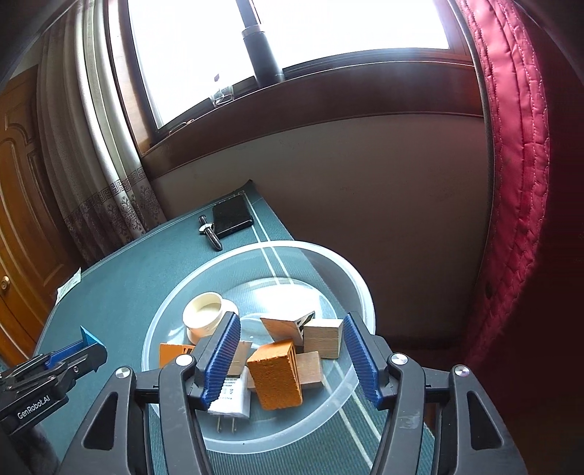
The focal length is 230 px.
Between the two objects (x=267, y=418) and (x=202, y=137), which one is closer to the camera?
(x=267, y=418)

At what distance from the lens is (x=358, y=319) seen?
0.106m

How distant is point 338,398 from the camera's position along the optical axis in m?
0.114

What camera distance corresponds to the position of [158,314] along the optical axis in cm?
21.6

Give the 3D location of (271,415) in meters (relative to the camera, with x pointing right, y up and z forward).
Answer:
(-0.017, -0.120, 0.140)

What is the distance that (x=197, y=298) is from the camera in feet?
0.762

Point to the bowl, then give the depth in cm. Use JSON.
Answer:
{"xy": [359, 289], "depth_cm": 18.0}

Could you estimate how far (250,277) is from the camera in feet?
0.915

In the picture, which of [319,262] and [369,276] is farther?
[369,276]

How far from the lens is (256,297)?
0.821ft

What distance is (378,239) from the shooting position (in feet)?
1.742

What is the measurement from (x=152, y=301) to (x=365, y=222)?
47.5cm

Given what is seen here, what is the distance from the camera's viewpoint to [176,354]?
16.7 centimetres

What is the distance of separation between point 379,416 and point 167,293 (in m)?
0.315

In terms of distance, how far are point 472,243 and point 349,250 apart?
0.331 meters

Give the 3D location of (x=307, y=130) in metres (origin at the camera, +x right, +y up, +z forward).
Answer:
(0.029, 0.274, 0.430)

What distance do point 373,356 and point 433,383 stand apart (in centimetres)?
2.8

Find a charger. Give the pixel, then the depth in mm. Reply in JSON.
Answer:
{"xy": [233, 396], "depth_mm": 140}

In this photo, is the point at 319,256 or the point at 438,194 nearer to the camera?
the point at 319,256
